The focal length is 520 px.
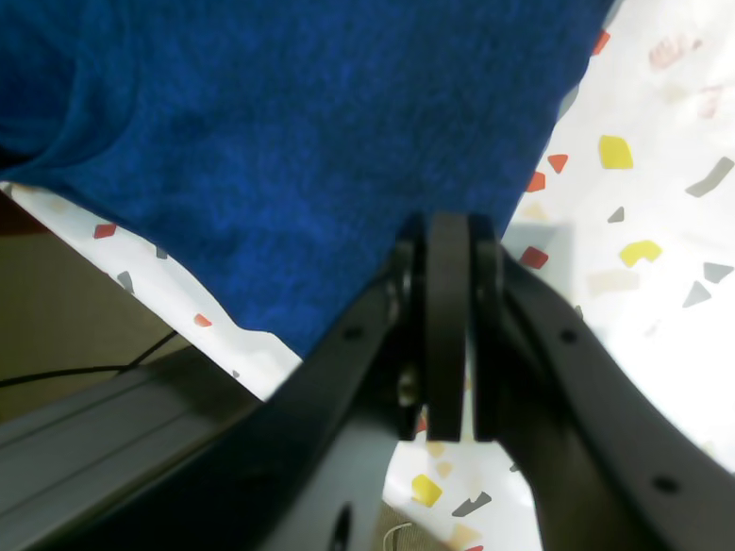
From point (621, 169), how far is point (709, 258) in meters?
0.041

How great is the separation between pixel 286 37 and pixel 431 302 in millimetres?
143

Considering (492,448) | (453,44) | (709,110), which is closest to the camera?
(709,110)

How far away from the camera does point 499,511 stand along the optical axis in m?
0.202

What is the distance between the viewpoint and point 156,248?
0.250 meters

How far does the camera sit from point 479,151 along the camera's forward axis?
0.577 ft

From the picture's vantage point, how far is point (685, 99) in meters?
0.146

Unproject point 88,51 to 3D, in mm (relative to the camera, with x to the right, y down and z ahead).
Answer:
(-105, -86, 224)

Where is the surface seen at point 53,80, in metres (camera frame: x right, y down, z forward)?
(-0.123, -0.077, 0.233)

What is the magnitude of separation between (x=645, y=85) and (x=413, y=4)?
8.0 centimetres

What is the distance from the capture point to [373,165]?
7.64 inches

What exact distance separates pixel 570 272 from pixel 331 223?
92mm

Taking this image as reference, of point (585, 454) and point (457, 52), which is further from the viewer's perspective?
point (457, 52)

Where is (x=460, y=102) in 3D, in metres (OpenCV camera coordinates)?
(0.032, -0.058, 0.175)

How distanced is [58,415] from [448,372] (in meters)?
0.246

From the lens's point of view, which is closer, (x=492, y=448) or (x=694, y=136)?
(x=694, y=136)

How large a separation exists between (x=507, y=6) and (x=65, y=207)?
214 mm

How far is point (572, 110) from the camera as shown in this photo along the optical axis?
0.532 ft

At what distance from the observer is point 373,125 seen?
19.0 cm

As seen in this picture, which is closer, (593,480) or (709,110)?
(593,480)

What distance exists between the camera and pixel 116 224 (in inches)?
9.57

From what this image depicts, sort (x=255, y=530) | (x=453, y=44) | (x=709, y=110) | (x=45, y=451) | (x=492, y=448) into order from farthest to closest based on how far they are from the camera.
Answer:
1. (x=45, y=451)
2. (x=492, y=448)
3. (x=453, y=44)
4. (x=709, y=110)
5. (x=255, y=530)

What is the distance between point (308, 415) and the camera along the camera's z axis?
69 millimetres
